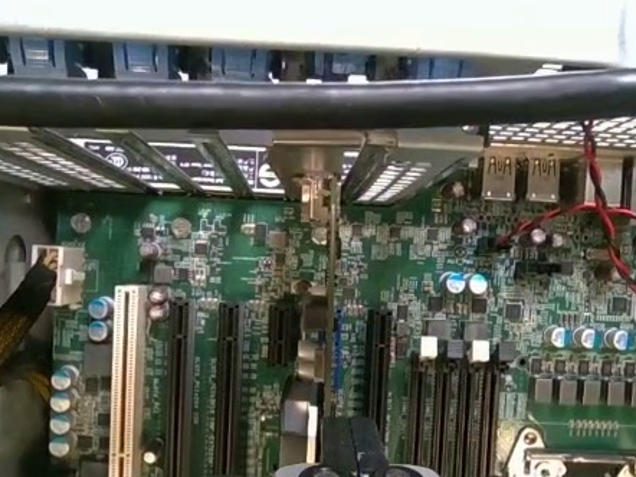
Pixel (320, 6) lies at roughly 8.8 cm from the camera.
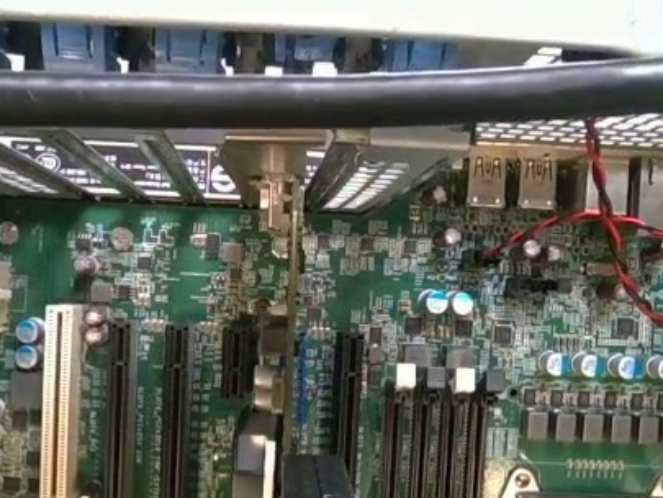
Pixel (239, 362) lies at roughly 22.6 cm from the camera.
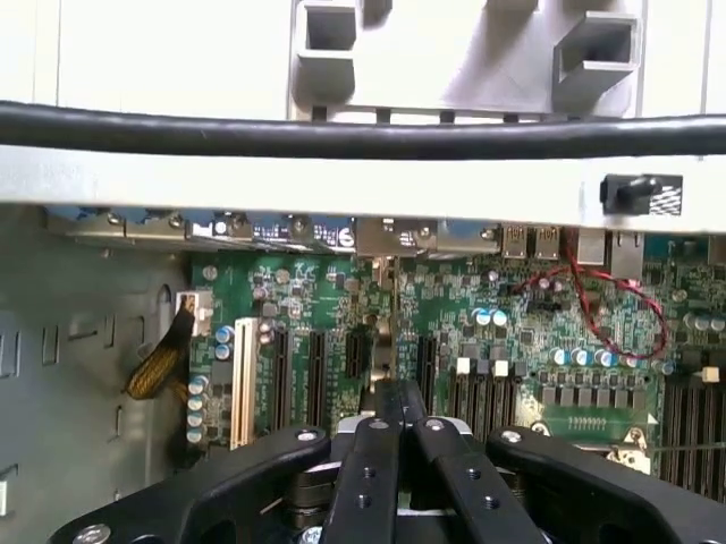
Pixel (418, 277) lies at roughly 25.7 cm from the camera.
